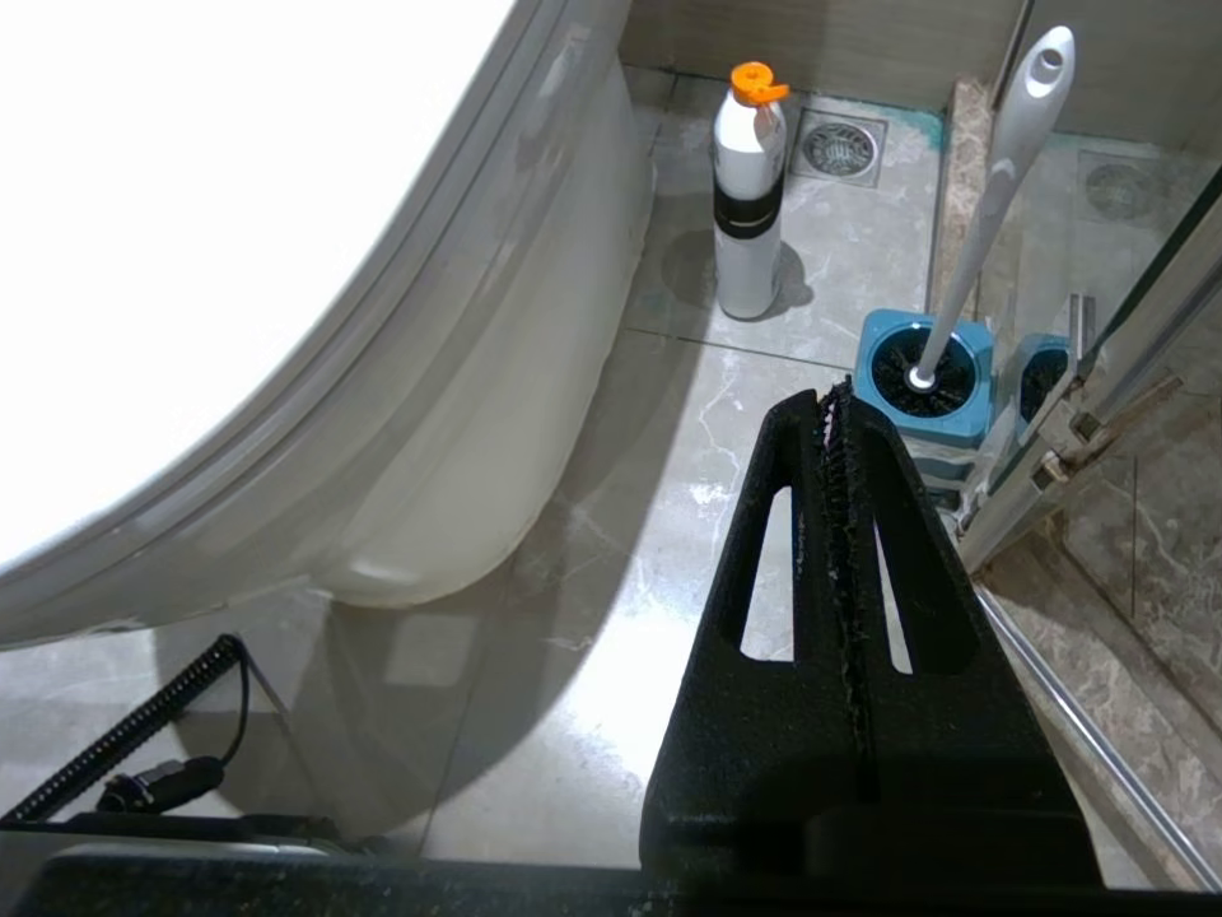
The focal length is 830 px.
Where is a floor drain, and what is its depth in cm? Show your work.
Location: (838, 144)
Endpoints: (805, 150), (873, 150)
Size in the image = 873 - 805 = 68 px
Physical size ≈ 7.5 cm
Distance = focal length · physical size / size in the image = 830 · 7.5 / 68 = 91.5 cm
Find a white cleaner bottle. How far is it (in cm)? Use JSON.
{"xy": [747, 131], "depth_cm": 60.7}
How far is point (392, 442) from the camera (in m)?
0.41
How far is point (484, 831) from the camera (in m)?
0.61
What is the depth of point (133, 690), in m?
0.67
